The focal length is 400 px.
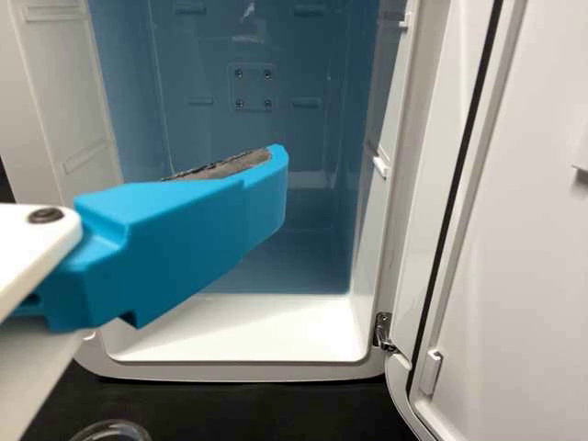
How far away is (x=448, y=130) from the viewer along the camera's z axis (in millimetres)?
212

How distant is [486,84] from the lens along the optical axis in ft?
0.615

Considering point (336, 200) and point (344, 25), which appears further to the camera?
point (336, 200)

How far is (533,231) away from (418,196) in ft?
0.233

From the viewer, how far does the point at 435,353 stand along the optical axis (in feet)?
0.847

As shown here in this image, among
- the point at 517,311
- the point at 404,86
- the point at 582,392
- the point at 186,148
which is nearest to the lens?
the point at 582,392

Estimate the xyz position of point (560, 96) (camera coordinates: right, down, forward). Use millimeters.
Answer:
(109, -51, 163)

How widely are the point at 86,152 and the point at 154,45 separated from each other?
0.171 metres

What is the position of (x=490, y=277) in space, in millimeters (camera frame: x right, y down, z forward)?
(105, 30, 212)

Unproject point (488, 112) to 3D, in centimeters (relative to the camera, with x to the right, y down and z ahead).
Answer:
(9.3, -5.1, 18.9)

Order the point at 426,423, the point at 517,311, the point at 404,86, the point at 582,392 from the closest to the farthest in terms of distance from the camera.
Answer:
1. the point at 582,392
2. the point at 517,311
3. the point at 404,86
4. the point at 426,423

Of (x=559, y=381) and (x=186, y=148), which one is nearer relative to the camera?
(x=559, y=381)

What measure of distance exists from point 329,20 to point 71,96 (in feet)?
0.831

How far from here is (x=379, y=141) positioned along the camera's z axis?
0.277m

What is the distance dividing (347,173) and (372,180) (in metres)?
0.114

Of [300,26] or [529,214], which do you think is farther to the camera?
[300,26]

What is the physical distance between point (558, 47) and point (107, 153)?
290 millimetres

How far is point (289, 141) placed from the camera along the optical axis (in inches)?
17.73

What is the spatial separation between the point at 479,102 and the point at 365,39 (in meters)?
0.171

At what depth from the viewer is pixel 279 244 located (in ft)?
1.549

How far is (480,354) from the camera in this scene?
0.749 feet

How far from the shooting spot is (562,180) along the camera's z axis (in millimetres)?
168

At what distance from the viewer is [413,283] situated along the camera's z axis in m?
0.263
